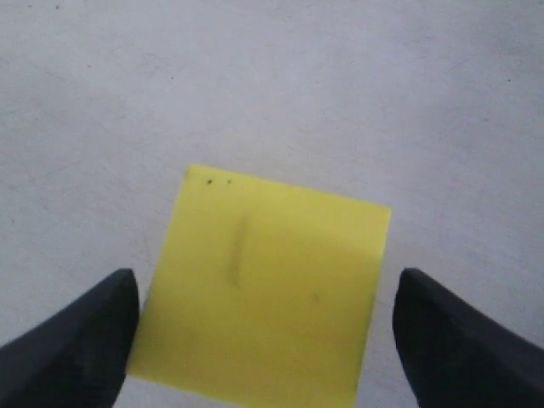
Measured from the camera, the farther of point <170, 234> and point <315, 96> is point <315, 96>.
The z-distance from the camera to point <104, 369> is 3.8in.
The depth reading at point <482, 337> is 3.2in.
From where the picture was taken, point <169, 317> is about 4.4in away.
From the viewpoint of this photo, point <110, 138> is 7.4in away.
